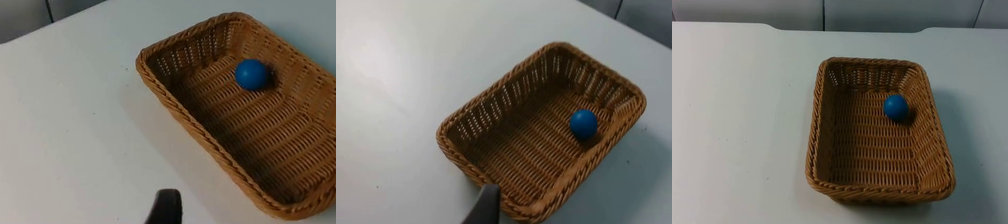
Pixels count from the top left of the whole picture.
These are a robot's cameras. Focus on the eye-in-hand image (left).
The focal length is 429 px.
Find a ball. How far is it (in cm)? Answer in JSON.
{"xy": [252, 73], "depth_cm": 59.5}
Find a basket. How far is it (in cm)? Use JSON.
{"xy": [187, 117], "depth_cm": 52.4}
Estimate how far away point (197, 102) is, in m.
0.604
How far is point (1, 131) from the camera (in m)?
0.584
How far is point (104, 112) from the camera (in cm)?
60.2
